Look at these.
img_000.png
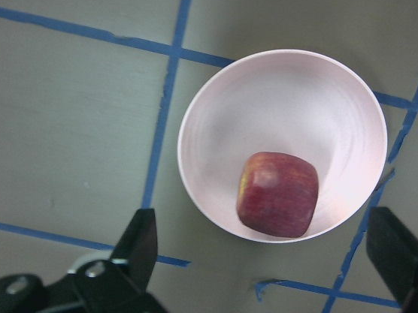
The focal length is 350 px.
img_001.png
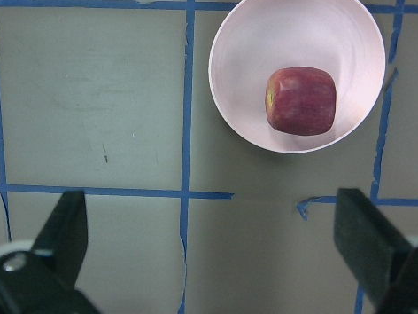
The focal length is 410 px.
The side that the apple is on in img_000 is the right.
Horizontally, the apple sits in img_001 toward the right.
